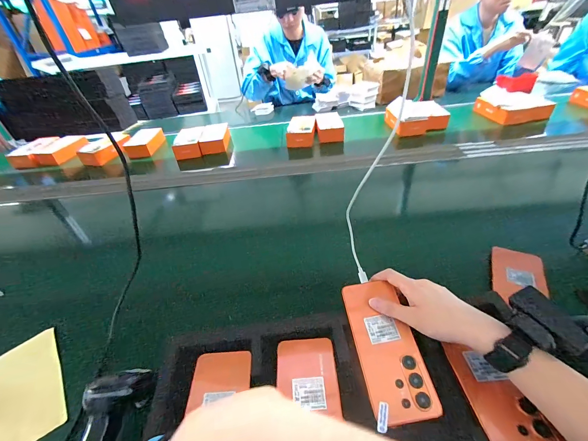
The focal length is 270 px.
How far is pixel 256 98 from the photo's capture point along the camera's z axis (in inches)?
54.18

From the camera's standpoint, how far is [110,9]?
1.80 meters

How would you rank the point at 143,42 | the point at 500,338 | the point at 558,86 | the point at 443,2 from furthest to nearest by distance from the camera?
1. the point at 143,42
2. the point at 558,86
3. the point at 443,2
4. the point at 500,338

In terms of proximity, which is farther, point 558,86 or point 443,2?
point 558,86

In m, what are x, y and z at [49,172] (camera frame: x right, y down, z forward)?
(-0.994, -0.195, 1.097)

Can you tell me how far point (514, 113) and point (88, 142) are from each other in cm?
174.4

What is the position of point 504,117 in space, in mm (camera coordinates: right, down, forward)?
(789, -387, 1014)

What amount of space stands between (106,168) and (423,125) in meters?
1.24

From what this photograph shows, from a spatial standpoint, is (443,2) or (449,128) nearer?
(443,2)

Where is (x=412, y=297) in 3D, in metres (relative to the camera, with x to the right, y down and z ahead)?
(0.158, 0.103, 0.361)

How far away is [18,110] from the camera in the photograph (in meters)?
1.25

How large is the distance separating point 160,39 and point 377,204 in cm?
201.8

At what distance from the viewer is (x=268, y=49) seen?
1384 mm

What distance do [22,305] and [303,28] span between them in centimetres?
153.4

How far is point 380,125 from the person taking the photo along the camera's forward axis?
1.42 metres

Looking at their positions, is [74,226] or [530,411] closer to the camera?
[530,411]

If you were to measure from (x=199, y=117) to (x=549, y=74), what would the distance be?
2128 millimetres

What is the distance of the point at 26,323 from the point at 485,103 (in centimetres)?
168.0

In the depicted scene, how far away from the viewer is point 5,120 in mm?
1210

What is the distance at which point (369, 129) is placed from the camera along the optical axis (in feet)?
4.76

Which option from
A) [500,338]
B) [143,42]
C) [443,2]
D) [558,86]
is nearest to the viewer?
[500,338]

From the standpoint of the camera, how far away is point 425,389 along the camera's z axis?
0.32 meters

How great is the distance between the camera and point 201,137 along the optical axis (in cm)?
105.9
